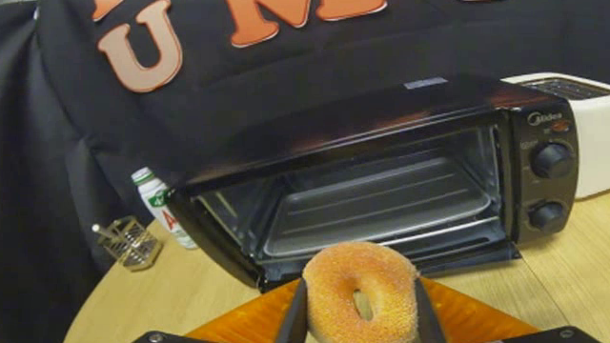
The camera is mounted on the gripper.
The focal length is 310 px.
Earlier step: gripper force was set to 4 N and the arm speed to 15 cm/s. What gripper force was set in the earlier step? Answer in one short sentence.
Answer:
The gripper force was set to 4 N.
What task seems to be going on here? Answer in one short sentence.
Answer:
A bagel seems to be being put into a toaster oven.
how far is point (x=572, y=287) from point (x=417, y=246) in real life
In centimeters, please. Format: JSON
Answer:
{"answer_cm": 16.0}
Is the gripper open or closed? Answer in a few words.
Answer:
Closed around an object.
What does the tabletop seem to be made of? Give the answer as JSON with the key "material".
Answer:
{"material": "wood"}
